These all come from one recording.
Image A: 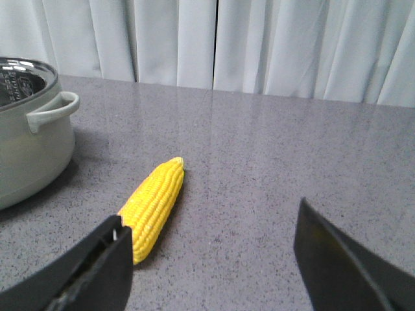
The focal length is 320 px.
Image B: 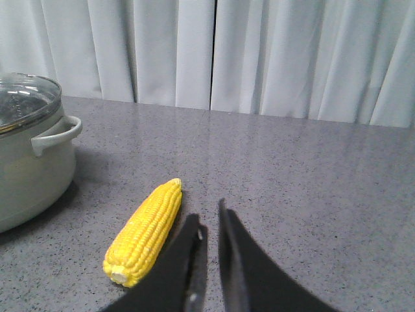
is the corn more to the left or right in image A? left
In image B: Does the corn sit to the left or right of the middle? left
